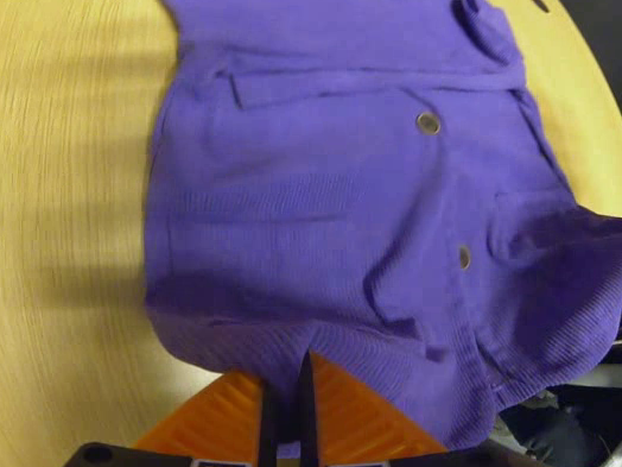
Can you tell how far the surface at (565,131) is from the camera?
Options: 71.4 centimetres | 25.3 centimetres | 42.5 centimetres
42.5 centimetres

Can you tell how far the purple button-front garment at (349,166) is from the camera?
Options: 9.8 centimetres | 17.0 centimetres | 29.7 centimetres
29.7 centimetres

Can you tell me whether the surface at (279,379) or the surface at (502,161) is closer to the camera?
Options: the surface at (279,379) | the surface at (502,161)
the surface at (279,379)

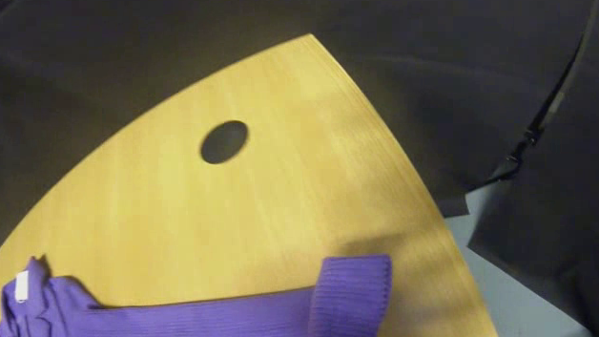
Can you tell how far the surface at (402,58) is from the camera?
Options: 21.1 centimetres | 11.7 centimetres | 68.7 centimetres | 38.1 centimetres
38.1 centimetres

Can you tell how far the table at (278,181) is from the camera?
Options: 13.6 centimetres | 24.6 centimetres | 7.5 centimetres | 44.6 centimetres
24.6 centimetres

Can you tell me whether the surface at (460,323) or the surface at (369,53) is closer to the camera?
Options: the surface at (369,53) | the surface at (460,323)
the surface at (460,323)

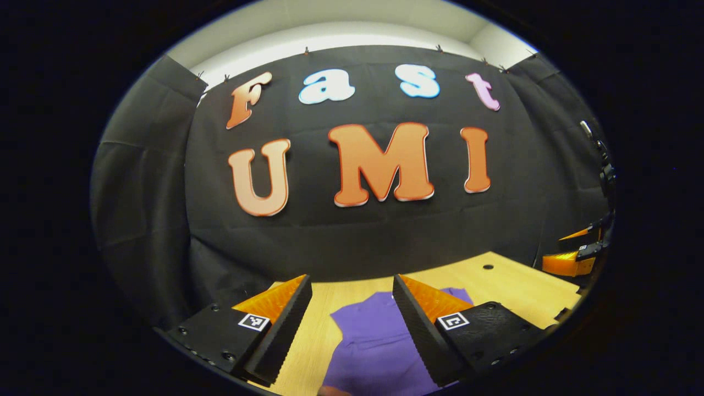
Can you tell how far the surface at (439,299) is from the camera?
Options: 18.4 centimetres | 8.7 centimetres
8.7 centimetres

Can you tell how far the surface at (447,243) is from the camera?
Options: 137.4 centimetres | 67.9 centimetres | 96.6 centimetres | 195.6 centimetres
67.9 centimetres

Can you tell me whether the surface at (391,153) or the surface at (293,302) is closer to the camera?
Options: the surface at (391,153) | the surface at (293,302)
the surface at (293,302)

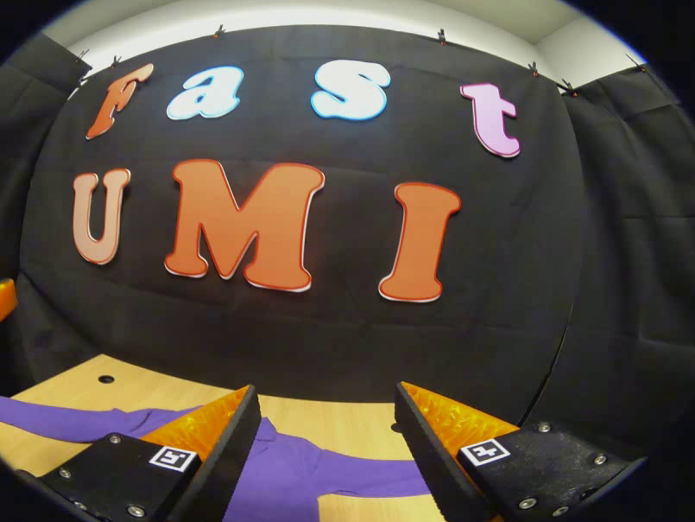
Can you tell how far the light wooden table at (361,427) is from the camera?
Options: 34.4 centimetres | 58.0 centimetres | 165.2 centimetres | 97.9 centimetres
58.0 centimetres

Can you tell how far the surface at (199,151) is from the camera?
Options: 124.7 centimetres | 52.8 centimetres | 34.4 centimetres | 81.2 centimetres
52.8 centimetres

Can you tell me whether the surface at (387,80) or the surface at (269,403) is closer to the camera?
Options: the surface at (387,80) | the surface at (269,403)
the surface at (387,80)

